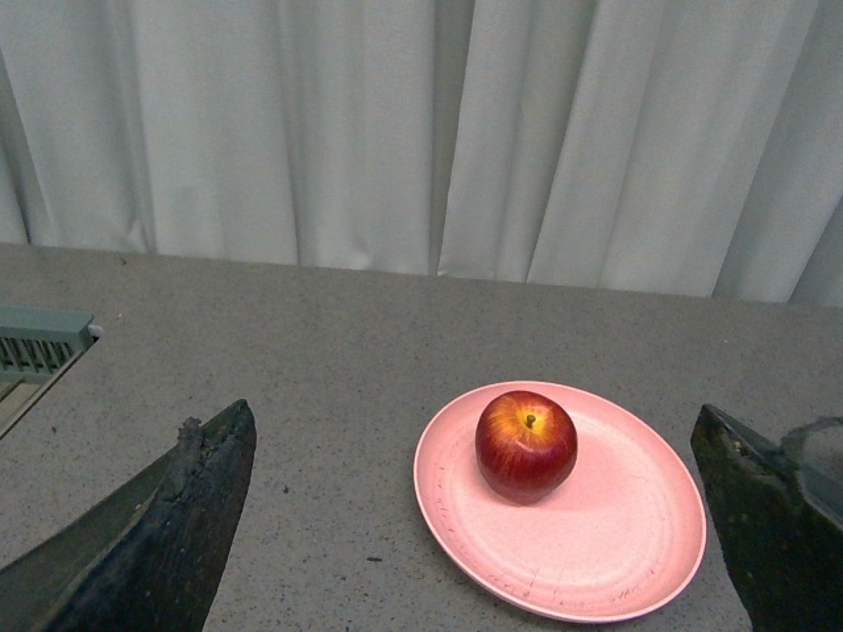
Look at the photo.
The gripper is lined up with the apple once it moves 6.7 cm to the right and 20.1 cm down.
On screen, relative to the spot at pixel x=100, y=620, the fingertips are higher.
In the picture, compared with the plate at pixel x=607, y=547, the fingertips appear higher.
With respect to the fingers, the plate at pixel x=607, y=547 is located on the right.
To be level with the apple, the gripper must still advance 21.7 cm.
